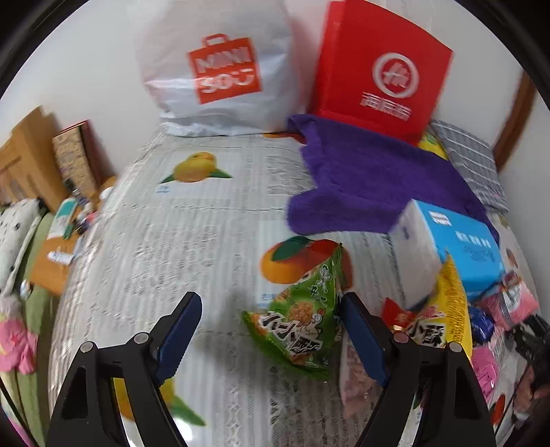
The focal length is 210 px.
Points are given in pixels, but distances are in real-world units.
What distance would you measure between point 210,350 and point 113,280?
10.5 centimetres

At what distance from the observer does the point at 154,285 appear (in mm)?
149

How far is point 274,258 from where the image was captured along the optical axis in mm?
177

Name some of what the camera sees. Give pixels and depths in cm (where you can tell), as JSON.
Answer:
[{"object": "green snack bag", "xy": [299, 330], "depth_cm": 9.7}, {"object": "yellow snack bag", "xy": [450, 309]}, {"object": "fruit-print tablecloth", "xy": [193, 241], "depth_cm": 17.9}]

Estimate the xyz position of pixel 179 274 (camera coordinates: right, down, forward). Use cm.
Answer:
(-7.4, 2.9, 15.8)

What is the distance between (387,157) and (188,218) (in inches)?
13.22

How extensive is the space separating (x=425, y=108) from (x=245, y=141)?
1.125ft

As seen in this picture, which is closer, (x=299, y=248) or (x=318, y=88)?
(x=299, y=248)

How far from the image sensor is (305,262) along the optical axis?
0.177 m

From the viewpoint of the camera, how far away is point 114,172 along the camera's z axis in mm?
489

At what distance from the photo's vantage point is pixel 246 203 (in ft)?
0.696

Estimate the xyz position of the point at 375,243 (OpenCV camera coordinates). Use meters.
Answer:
(0.106, 0.005, 0.198)

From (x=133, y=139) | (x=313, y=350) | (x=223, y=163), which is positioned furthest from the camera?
(x=133, y=139)

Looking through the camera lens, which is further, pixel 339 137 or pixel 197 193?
pixel 339 137

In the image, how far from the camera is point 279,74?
223mm

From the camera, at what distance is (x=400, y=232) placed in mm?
183

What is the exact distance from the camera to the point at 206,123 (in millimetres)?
282

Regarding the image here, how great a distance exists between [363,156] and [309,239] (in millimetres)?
208
